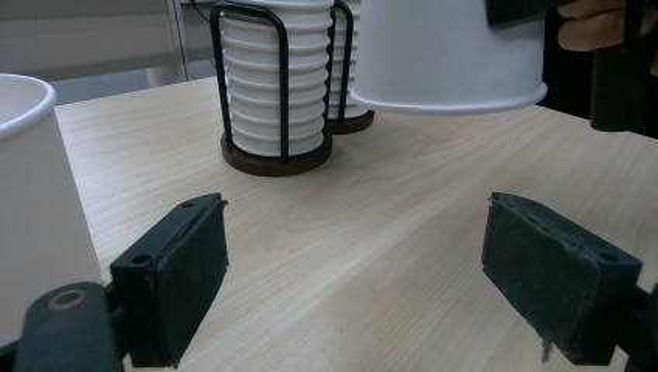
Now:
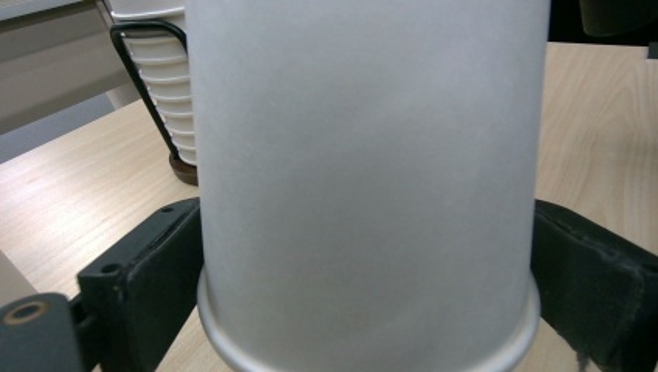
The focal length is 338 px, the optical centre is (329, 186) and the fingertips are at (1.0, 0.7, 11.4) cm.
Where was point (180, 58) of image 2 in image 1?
[271, 47]
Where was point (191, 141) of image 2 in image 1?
[253, 128]
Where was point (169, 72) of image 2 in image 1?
[254, 57]
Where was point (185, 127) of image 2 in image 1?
[250, 113]
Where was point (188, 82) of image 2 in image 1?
[269, 71]
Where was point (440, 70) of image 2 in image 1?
out of view
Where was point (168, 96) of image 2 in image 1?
[244, 80]
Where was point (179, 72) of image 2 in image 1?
[264, 59]
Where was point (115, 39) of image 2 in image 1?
[213, 16]
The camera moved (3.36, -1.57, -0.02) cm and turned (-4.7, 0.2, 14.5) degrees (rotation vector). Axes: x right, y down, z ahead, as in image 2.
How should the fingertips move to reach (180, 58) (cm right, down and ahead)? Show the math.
Match in image 1: (271, 47)
Lens distortion: small
Corrected for the turn = (271, 47) rotated by (4.7, -0.2, -14.5) degrees = (230, 34)
Parallax in x = 230 − 180 = 50 px
Pixels from centre = 230 − 329 = -99 px
Depth = (focal length × move right − pixels from centre × move ahead) ÷ parallax = (338 × 3.36 − (-99) × (-0.02)) ÷ 50 = (1135.68 − 1.98) ÷ 50 = 1133.7 ÷ 50 = 22.7 cm
Right of the camera = (x − centre x) × depth ÷ focal length = (180 − 329) × 22.7 ÷ 338 = -10.0 cm
Down from the camera = (y − centre y) × depth ÷ focal length = (58 − 186) × 22.7 ÷ 338 = -8.6 cm
From the fingertips = (right, down, depth) − fingertips = (-10.0, -8.6, 22.7) − (1.0, 0.7, 11.4) = (-11.0, -9.3, 11.3) cm
Between the fingers? no
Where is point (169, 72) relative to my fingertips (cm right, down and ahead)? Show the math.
Match in image 1: (254, 57)
Lens distortion: small
Corrected for the turn = (254, 57) rotated by (4.7, -0.2, -14.5) degrees = (216, 49)
Parallax in x = 216 − 169 = 47 px
Pixels from centre = 216 − 329 = -113 px
Depth = (focal length × move right − pixels from centre × move ahead) ÷ parallax = (338 × 3.36 − (-113) × (-0.02)) ÷ 47 = (1135.68 − 2.26) ÷ 47 = 1133.42 ÷ 47 = 24.1 cm
Right of the camera = (x − centre x) × depth ÷ focal length = (169 − 329) × 24.1 ÷ 338 = -11.4 cm
Down from the camera = (y − centre y) × depth ÷ focal length = (72 − 186) × 24.1 ÷ 338 = -8.1 cm
From the fingertips = (right, down, depth) − fingertips = (-11.4, -8.1, 24.1) − (1.0, 0.7, 11.4) = (-12.4, -8.8, 12.7) cm
Between the fingers? no
